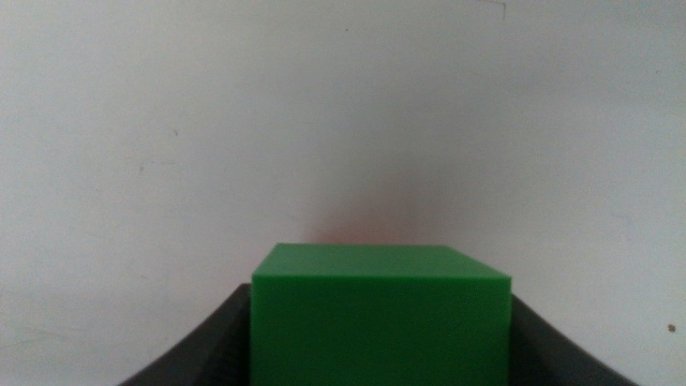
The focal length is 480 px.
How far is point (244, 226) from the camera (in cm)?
19.3
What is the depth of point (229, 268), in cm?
19.2
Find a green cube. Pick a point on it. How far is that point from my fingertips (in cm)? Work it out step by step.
Where the fingertips would meet: at (365, 326), depth: about 11.9 cm
Green cube: at (377, 315), depth: about 9.1 cm
Ahead = object depth - fingertip depth = 9.1 - 11.9 = -2.8 cm
Right of the fingertips: about 0.1 cm
Down from the fingertips: about -1.0 cm
Straight-line distance = sqrt(ahead^2 + right^2 + down^2) = sqrt((-2.8)^2 + 0.1^2 + (-1.0)^2) = 3.0 cm
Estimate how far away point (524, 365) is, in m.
0.092
